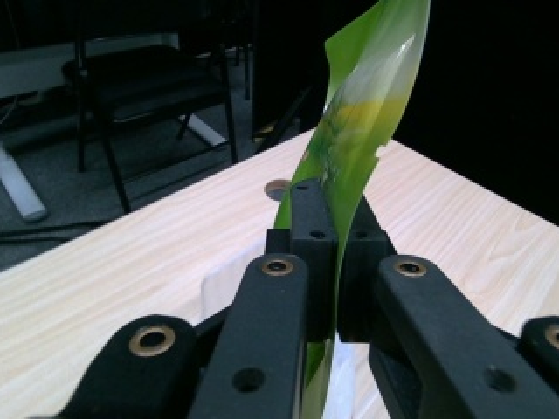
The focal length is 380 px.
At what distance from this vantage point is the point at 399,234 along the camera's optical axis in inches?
18.79

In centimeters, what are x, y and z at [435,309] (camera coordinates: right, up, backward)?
(2.6, -1.7, -6.2)

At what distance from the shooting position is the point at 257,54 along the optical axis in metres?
1.322

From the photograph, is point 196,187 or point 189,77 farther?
point 189,77

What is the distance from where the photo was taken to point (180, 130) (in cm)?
174.1

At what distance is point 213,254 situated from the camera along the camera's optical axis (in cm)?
42.9

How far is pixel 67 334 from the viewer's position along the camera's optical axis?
0.346 metres

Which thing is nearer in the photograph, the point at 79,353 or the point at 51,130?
the point at 79,353

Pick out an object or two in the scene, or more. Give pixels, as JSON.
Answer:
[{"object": "pouch", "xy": [364, 112]}]

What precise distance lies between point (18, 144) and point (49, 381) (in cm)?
162.3

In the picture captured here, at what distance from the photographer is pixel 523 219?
1.712ft

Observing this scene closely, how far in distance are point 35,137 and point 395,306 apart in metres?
1.932

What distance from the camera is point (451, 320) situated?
0.060 meters

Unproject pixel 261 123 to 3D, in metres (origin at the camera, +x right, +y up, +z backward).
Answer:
(-0.074, 0.360, -1.585)

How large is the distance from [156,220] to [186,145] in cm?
130.0

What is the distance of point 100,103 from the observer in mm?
1069

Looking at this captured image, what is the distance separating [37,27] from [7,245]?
87.2 cm

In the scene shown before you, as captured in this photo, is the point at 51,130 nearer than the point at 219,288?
No
